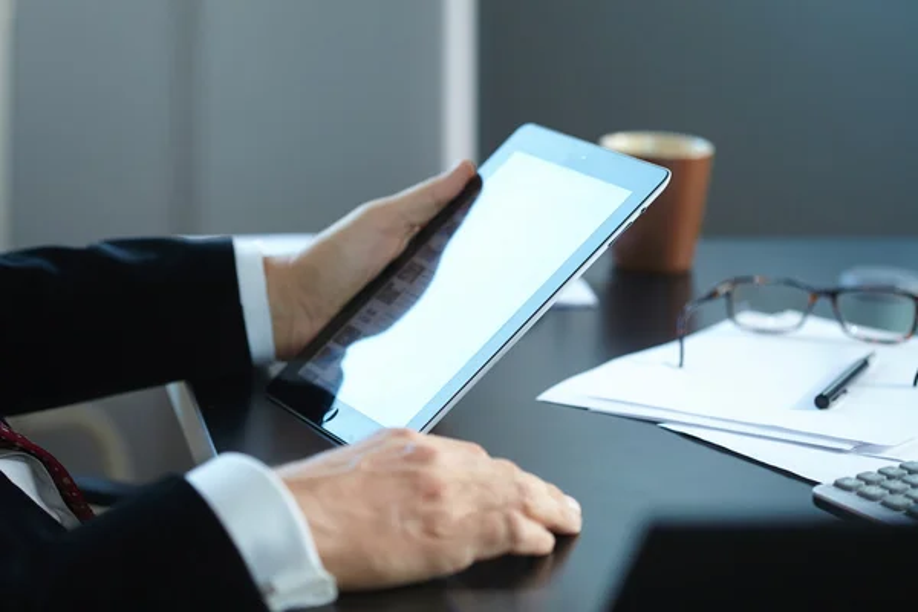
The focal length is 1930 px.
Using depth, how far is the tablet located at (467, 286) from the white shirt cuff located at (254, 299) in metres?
0.155m

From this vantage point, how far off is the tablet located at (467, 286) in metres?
1.143m

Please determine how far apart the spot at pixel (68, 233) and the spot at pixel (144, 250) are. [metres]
0.607m

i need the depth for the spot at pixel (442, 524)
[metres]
0.937m

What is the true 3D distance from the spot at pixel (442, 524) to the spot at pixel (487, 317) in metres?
0.200m

